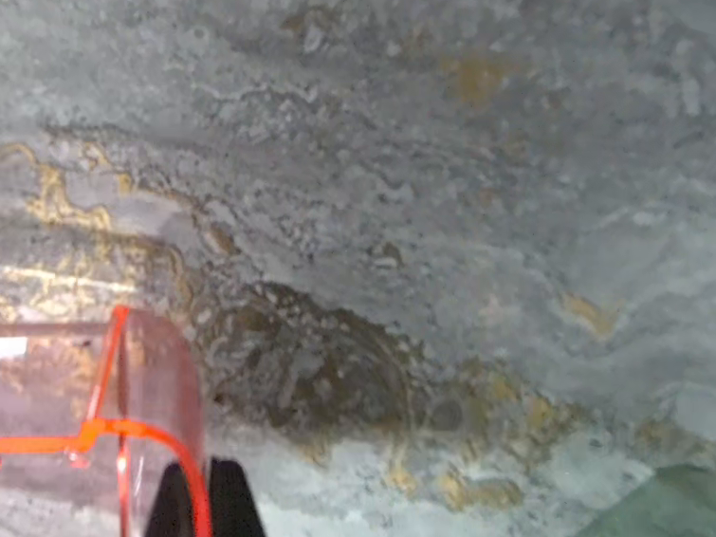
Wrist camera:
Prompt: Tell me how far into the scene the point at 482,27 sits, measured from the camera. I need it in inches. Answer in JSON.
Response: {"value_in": 3.7}

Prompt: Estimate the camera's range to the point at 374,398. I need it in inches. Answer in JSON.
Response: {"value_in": 4.6}

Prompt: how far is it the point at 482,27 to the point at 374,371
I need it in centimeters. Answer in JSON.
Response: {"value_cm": 5.4}

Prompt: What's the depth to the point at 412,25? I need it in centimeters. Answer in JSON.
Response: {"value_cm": 9.2}

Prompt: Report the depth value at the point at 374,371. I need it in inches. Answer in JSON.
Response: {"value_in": 4.5}

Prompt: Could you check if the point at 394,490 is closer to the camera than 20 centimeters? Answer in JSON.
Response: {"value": true}

